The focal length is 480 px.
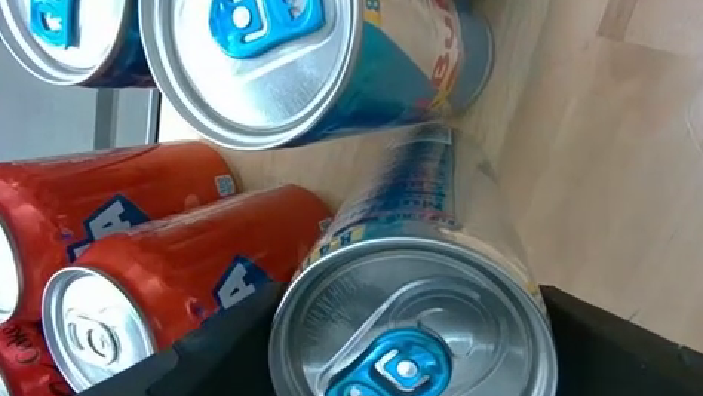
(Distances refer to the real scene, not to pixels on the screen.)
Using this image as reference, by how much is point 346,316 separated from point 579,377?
43mm

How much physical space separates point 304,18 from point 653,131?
0.20m

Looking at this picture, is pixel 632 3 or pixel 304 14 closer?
pixel 304 14

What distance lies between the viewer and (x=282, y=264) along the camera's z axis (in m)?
0.19

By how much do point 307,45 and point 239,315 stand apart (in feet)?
0.17

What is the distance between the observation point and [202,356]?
69mm

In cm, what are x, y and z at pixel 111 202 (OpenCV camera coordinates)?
(-9.7, 0.2, 19.7)

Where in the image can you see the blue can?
(407, 343)

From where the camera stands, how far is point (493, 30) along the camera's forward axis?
0.646 ft

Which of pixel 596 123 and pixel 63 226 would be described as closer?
pixel 63 226

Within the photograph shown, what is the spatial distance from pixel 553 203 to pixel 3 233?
0.777ft

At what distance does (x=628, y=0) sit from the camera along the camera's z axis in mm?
213

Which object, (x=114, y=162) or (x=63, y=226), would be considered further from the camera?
(x=114, y=162)

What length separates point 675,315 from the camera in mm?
227

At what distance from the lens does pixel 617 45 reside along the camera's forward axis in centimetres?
21.8

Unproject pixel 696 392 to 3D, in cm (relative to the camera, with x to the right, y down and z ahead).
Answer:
(4.4, 2.5, 5.8)

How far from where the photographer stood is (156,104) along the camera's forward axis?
323 millimetres

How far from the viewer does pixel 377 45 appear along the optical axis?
93mm
